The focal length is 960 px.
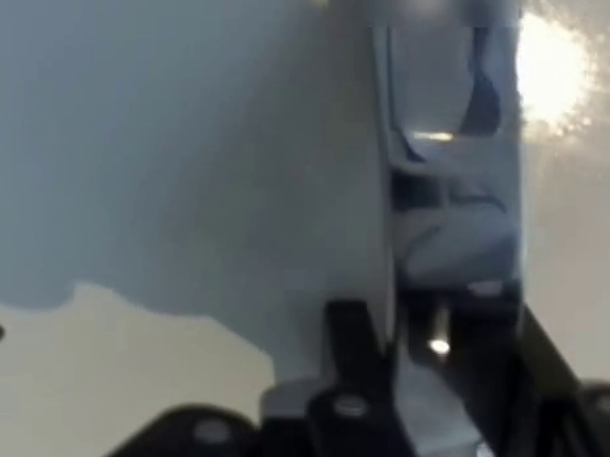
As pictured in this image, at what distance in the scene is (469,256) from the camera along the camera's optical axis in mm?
150

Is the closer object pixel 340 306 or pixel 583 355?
pixel 340 306

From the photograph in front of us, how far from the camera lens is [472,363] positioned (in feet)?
0.502

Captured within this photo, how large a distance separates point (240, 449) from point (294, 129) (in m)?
0.064

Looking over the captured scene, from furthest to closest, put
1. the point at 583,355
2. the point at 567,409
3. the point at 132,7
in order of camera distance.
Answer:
the point at 583,355 > the point at 132,7 > the point at 567,409

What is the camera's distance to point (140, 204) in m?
0.165

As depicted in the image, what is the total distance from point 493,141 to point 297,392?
49mm

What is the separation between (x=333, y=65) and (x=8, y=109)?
5.4 centimetres

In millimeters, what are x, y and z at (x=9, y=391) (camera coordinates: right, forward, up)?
(-55, 175, -30)

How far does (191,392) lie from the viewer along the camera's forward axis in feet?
0.586

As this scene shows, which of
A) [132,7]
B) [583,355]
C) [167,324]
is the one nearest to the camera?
[132,7]

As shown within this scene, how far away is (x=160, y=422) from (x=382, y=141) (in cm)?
5.6

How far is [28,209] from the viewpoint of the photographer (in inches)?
6.45

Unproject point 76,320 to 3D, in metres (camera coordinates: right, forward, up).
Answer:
(-0.042, 0.172, -0.017)

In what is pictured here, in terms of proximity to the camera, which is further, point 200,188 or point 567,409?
point 200,188

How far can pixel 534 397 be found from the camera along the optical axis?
138 millimetres

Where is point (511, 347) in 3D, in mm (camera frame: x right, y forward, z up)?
(32, 151, -19)

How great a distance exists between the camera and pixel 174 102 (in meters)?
0.159

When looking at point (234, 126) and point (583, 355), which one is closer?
point (234, 126)

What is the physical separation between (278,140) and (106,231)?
0.113 ft

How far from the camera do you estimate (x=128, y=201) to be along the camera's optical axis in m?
0.165

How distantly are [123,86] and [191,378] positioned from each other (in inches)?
2.21

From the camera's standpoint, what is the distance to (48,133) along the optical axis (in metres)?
0.159
